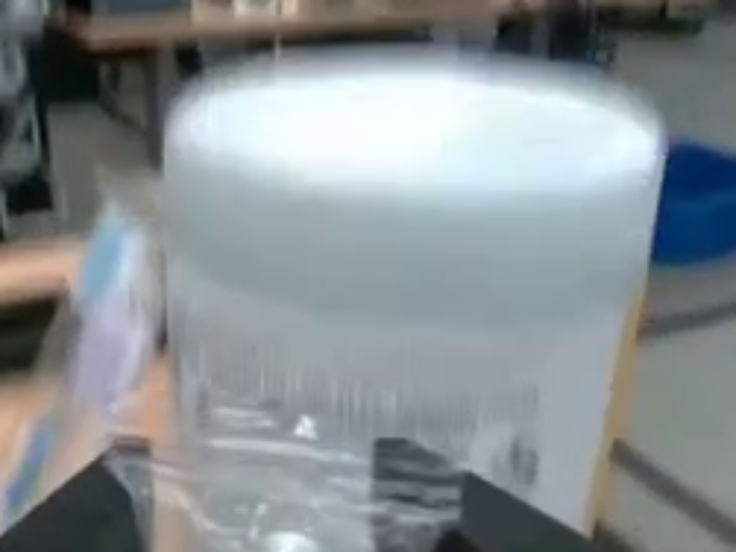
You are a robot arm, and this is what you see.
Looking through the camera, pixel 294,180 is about 6.8 inches away.
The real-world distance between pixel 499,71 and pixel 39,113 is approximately 77.0 inches.
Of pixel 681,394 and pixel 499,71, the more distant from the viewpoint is pixel 681,394.
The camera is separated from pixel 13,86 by 77.4 inches.
